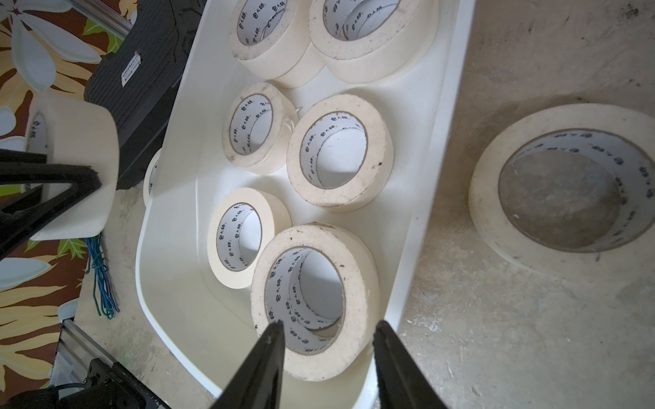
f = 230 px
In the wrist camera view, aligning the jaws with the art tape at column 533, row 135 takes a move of 15.3 centimeters right and 5.4 centimeters up.
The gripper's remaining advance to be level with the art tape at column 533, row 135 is 11.2 centimeters.
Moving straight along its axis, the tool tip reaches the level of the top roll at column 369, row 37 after 18.1 centimeters.
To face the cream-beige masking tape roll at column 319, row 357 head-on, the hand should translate 0.6 centimeters left and 9.0 centimeters down.
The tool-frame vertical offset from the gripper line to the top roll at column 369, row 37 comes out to 12.0 centimeters up.
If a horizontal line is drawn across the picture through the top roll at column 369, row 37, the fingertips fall below it.
